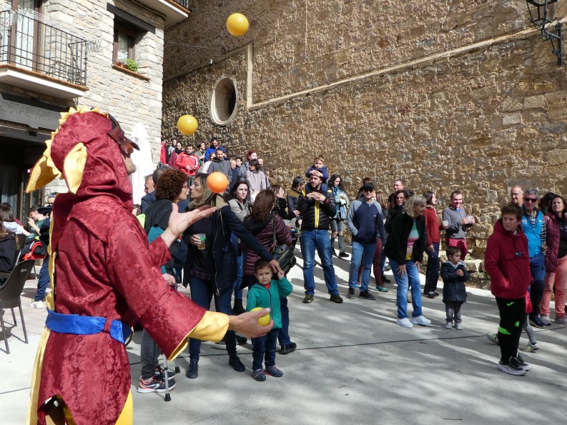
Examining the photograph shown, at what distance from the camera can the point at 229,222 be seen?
4461 millimetres

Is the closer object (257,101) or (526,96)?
(526,96)

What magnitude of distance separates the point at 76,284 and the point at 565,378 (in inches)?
163

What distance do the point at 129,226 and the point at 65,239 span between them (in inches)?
10.0

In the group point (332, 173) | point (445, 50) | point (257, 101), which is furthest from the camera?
point (257, 101)

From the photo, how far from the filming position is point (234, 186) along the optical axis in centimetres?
574

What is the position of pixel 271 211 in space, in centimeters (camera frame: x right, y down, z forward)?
(-12, -1, 538)

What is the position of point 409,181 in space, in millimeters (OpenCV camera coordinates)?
(2660, -649, 10630)

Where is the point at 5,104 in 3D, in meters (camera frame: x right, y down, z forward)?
(-5.41, -2.12, 10.39)

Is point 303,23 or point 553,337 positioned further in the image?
point 303,23

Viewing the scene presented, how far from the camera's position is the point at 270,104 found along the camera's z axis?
14.1 metres

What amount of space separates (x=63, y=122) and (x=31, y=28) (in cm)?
1038

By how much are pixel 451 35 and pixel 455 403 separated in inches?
320

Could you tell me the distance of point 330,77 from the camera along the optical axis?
12.4 metres

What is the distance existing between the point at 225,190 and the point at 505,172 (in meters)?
5.25

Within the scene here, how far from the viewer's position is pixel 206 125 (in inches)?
658

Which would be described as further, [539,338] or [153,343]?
[539,338]

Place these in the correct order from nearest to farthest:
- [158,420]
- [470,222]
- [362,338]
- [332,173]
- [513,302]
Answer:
[158,420] < [513,302] < [362,338] < [470,222] < [332,173]

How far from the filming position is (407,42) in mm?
10665

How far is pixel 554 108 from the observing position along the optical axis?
8.23 meters

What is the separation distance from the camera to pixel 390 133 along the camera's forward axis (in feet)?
36.1

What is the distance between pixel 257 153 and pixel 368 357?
34.2 ft

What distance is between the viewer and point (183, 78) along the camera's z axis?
1779 centimetres
